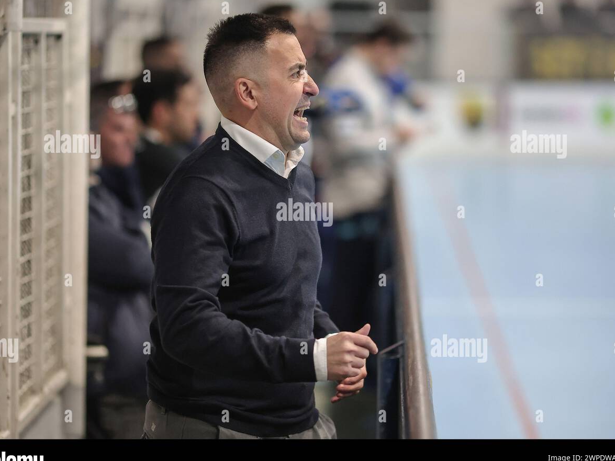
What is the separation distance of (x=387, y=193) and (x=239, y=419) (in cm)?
921

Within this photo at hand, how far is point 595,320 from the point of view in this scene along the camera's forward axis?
52.8ft

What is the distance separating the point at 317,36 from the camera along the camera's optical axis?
1904 centimetres

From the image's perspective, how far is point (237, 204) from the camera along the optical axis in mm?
4160

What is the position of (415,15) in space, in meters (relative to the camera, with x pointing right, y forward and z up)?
(2.54, 44.15, 5.07)

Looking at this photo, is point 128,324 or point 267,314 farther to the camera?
point 128,324

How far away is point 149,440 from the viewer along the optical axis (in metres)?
4.63

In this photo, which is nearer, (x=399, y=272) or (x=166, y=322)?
(x=166, y=322)

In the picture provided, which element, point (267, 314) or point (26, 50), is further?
point (26, 50)

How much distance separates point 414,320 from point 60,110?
3231 millimetres

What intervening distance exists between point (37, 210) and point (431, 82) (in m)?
30.2

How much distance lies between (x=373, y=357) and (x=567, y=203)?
20556 mm

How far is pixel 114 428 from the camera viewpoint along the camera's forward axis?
8.50 metres

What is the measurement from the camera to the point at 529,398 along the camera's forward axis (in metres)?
12.0

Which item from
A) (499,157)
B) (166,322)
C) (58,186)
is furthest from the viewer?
(499,157)

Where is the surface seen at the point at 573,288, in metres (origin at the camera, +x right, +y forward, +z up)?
(2.66, 18.69, -0.58)

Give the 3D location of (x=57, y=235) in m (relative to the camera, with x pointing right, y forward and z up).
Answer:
(-1.11, 8.34, -0.02)

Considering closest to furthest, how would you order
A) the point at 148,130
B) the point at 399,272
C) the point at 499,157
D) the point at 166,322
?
the point at 166,322 < the point at 399,272 < the point at 148,130 < the point at 499,157

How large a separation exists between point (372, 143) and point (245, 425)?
10169mm

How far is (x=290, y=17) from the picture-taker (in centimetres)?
1178

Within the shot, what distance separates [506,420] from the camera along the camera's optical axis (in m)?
11.3

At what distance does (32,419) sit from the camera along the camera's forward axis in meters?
7.40

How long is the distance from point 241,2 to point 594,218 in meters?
7.53
